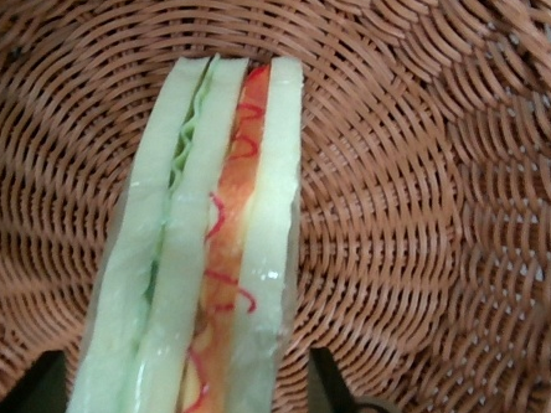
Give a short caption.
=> A wrapped sandwich with pale bread and red squiggles lies in a woven brown basket.
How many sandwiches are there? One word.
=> One
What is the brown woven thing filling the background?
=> A wicker basket
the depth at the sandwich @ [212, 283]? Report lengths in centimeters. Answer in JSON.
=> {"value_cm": 13.0}
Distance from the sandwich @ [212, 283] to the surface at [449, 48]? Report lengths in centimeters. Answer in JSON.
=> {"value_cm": 11.8}
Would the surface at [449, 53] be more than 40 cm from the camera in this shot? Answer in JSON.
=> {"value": false}
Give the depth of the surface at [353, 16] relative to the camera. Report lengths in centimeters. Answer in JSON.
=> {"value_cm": 18.2}
